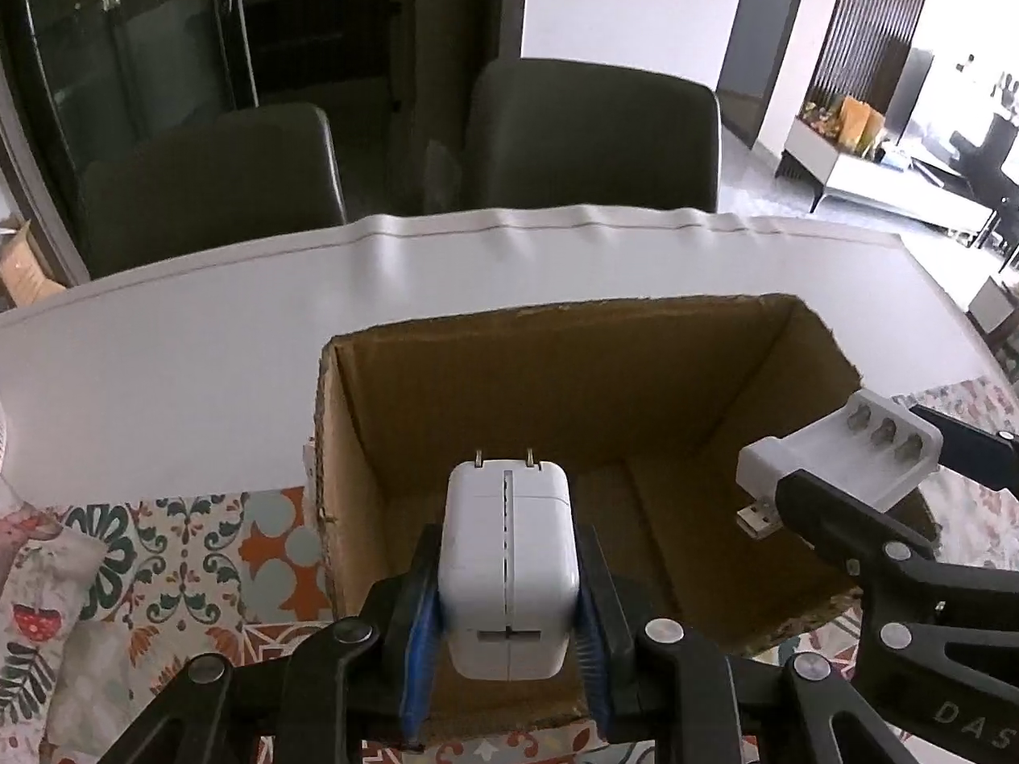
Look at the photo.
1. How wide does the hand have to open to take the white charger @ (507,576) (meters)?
Maybe 0.028 meters.
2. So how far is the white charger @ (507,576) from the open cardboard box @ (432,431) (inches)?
I get 6.3 inches.
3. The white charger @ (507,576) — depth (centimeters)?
Somewhere near 9.3 centimeters.
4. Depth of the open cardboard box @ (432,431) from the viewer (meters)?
The depth is 0.247 meters.
